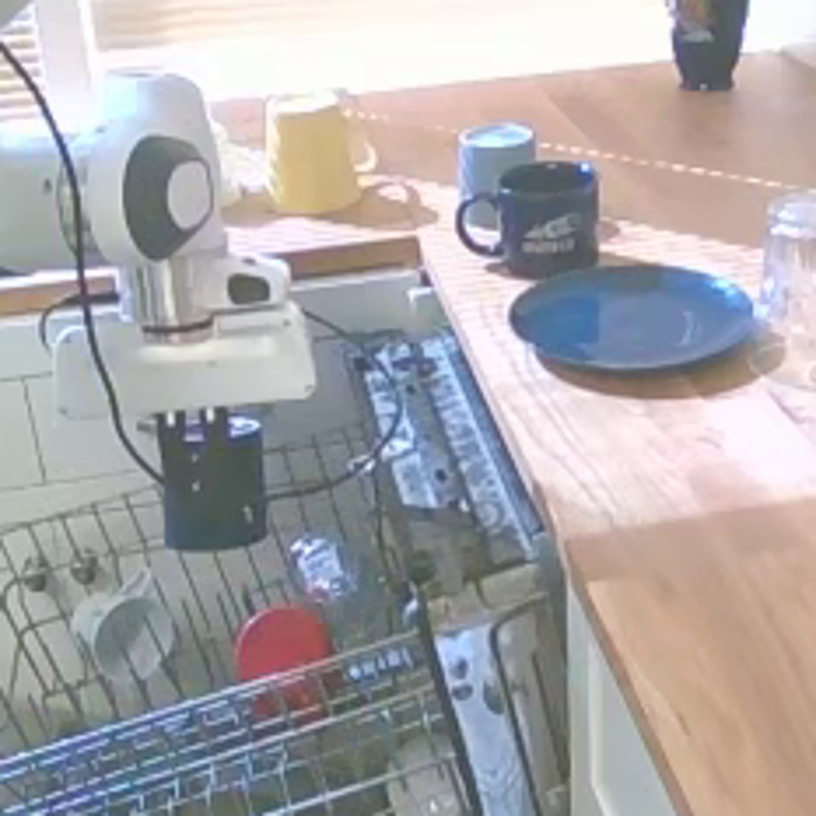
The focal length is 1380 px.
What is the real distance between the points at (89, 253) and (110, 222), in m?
0.034
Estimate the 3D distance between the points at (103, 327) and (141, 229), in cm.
15.8
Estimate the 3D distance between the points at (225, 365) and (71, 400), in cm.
12.0
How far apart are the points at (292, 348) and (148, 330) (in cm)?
10.7
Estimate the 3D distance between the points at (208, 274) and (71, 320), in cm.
11.5
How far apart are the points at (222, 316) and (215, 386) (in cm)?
5.9
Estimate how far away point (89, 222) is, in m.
0.907
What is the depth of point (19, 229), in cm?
91.7
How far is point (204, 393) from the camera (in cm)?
105.4
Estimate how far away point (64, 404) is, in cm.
105.0
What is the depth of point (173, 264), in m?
1.007
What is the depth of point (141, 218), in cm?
90.8
